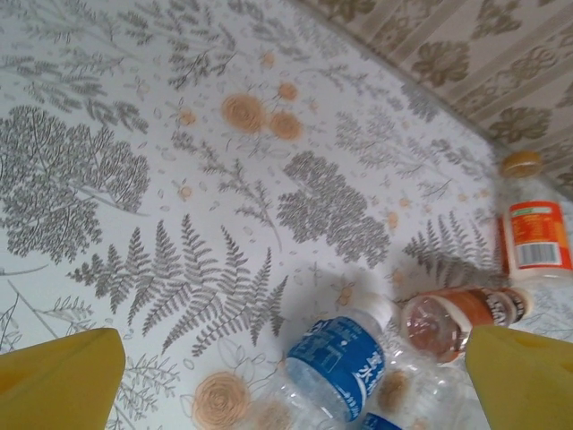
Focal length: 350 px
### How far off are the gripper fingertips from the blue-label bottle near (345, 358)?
Close to 153 mm.

